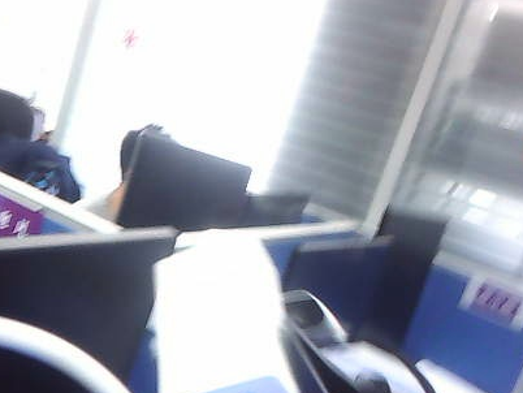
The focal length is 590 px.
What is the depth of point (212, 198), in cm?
135.3
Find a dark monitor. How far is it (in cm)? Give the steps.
Pixel: (184, 189)
Endpoints: (128, 177), (242, 206)
Span in pixels = sqrt((242 - 128)**2 + (206 - 177)**2) = 118 px
Real span ~ 27.9 cm
Depth = focal length * real span / span in pixels = 590 * 27.9 / 118 = 139.5 cm
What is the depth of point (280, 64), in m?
2.058
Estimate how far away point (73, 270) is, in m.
0.472
